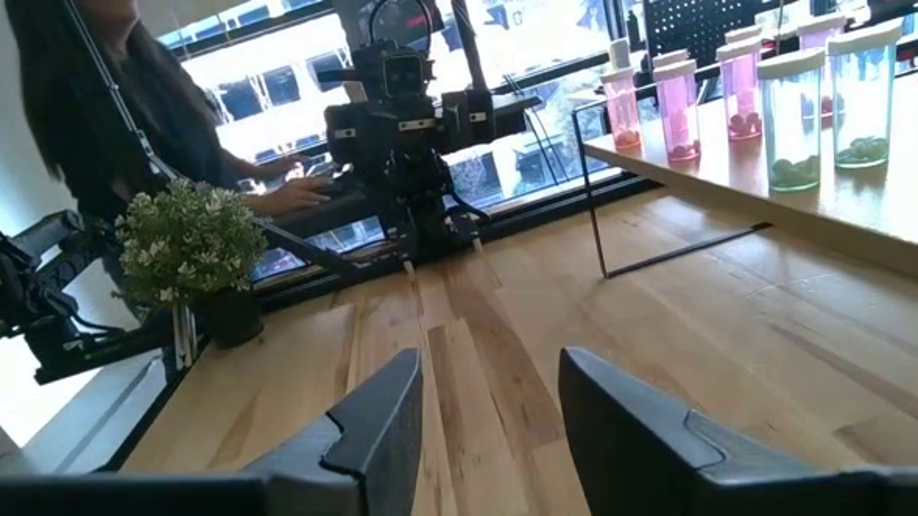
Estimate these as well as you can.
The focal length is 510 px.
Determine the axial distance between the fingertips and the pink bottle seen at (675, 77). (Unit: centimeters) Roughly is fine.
35 cm
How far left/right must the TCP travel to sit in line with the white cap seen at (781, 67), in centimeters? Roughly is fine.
right: 14 cm
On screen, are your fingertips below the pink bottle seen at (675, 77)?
yes
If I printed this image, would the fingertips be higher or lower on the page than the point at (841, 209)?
lower
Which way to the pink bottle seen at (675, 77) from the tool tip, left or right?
right
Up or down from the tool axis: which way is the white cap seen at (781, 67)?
up
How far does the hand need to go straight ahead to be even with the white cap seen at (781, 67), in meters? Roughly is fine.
0.15 m
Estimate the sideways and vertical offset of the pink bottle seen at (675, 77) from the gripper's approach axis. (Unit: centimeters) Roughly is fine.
right: 17 cm, then up: 7 cm
